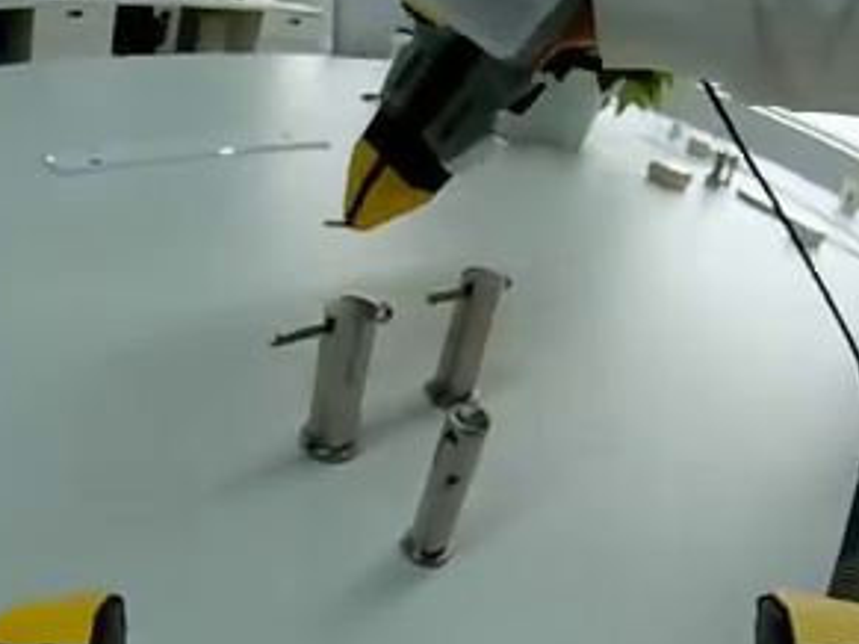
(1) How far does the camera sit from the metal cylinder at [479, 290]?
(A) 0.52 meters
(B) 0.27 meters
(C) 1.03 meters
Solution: B
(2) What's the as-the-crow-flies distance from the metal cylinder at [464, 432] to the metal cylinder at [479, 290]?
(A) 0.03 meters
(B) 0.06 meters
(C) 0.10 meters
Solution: C
